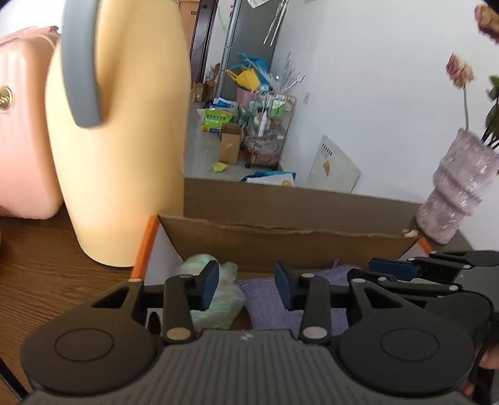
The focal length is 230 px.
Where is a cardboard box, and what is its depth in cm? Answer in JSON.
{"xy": [231, 134], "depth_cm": 186.8}
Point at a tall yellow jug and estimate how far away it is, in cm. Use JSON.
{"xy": [118, 82], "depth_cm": 11.6}
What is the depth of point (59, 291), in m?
0.172
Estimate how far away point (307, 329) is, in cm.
5.9
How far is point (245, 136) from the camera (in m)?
2.067
